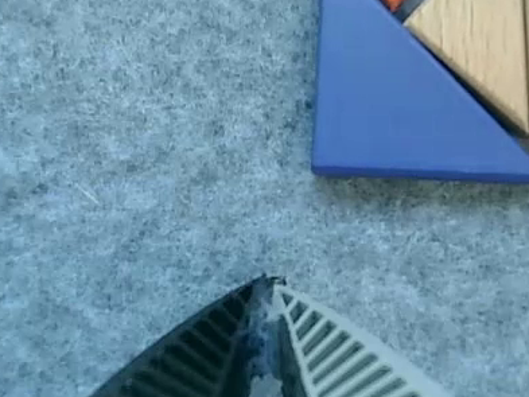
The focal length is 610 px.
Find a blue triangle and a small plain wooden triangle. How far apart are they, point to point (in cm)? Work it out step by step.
Blue triangle: pixel (395, 119), depth ≈ 11.8 cm
Small plain wooden triangle: pixel (470, 22), depth ≈ 11.8 cm
Offset across the image ≈ 2.4 cm
Depth offset = 11.8 − 11.8 = 0.0 cm
Straight-line distance = √(offset across the image² + depth offset²) = √(2.4² + 0.0²) = 2.4 cm
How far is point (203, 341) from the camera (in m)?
0.106
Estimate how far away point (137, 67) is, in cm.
13.5
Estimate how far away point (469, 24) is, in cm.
11.8
